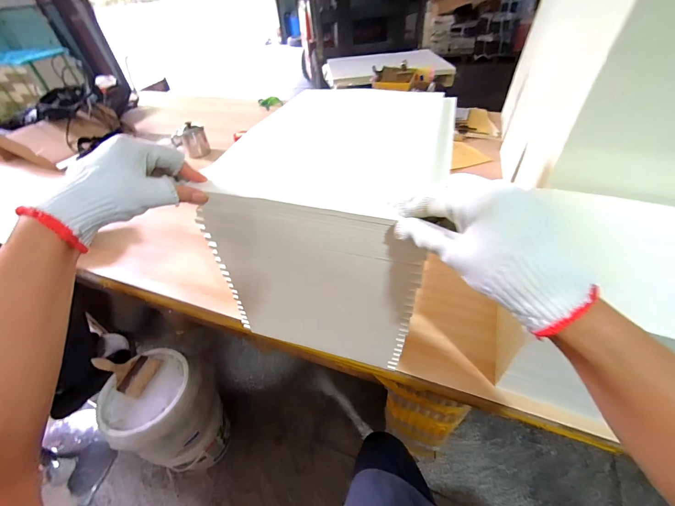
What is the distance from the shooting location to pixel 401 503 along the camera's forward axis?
566mm

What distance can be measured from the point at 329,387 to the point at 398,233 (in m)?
1.121

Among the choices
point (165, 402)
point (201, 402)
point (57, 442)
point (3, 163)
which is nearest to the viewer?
point (165, 402)

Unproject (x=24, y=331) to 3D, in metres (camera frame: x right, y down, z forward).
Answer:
(-0.236, 0.059, 0.223)

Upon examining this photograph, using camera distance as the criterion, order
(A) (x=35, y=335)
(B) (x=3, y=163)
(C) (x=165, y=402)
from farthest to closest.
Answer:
1. (B) (x=3, y=163)
2. (C) (x=165, y=402)
3. (A) (x=35, y=335)

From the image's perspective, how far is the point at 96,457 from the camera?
111.8 cm

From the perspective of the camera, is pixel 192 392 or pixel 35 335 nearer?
pixel 35 335

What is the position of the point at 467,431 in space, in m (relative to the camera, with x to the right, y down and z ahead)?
(0.485, 0.667, 1.111)

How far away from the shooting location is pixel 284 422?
117.1 centimetres

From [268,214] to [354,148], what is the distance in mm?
167

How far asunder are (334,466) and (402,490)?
56.9 cm

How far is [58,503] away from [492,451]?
1.522 meters

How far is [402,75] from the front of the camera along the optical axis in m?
1.185

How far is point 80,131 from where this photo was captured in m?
1.271

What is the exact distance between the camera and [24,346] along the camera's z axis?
0.224m

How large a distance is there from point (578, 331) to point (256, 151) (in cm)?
38.2

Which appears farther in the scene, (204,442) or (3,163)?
(3,163)

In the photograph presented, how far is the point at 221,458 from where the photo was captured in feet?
3.655

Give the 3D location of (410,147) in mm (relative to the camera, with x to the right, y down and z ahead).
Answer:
(99, -143, 404)

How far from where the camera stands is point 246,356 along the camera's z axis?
138.9cm

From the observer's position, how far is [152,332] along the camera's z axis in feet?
4.979

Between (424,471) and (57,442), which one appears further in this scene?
(57,442)

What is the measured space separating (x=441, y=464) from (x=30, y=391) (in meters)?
1.174
